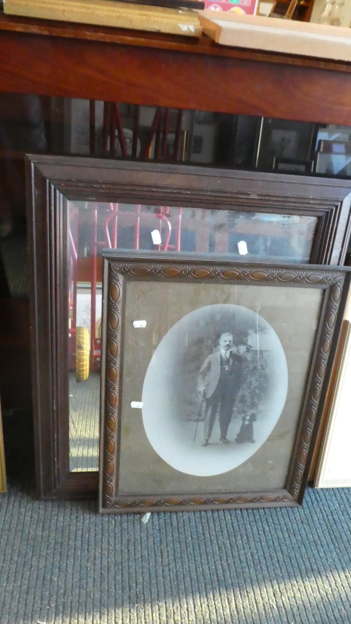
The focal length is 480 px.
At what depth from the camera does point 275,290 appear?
2.67 ft

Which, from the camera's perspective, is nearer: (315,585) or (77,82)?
(77,82)

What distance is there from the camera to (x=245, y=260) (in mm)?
777

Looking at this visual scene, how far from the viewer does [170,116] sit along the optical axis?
87cm

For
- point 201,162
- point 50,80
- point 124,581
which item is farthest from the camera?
point 201,162

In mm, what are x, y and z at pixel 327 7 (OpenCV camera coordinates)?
(262, -524, 828)

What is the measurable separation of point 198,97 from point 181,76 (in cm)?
4

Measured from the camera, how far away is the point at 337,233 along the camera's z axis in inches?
32.4

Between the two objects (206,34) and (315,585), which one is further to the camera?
(315,585)

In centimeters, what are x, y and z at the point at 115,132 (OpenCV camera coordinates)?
(-11, -32, 87)

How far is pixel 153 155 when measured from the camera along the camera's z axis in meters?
0.90

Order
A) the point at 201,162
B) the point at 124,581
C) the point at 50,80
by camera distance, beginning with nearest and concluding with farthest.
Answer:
the point at 50,80, the point at 124,581, the point at 201,162

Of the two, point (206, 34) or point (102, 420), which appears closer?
point (206, 34)

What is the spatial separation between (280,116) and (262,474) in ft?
2.07

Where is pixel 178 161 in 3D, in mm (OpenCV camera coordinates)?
(5, -281, 896)

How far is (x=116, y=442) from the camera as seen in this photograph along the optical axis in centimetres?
85

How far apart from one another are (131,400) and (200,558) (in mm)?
293

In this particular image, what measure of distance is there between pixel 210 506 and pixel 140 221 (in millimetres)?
546

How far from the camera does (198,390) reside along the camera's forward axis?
2.77 ft

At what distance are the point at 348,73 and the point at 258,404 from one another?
21.6 inches

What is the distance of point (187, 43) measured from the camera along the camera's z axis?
0.64 metres

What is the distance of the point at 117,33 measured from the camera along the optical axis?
63 cm

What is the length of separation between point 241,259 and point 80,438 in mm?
439
